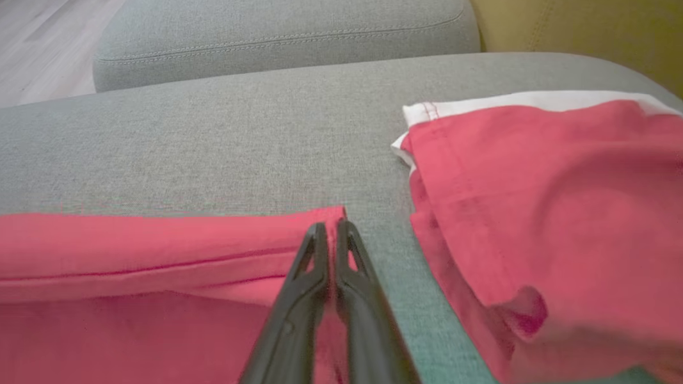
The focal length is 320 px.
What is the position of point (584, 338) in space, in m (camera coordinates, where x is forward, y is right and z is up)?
(0.099, 0.077, -0.046)

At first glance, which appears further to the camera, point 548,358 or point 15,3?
point 15,3

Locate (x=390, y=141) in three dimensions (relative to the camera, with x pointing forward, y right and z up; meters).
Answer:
(0.207, 0.031, 0.033)

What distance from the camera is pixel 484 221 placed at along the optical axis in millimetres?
128

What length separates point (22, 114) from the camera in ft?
0.893

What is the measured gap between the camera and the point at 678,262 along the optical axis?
110mm

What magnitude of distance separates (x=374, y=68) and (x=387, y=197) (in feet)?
0.531

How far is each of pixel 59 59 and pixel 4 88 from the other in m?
0.211

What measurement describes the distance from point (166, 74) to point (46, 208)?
10.93 inches

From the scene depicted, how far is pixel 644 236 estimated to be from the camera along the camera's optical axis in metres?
0.116

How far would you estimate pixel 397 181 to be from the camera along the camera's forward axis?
0.185 metres

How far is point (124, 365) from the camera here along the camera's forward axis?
0.125m

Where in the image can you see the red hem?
(141,239)

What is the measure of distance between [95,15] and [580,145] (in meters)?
1.862

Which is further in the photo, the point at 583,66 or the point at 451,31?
the point at 451,31

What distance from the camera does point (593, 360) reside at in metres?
0.106

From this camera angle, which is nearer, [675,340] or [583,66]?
[675,340]

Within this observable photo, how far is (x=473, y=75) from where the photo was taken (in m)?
0.268
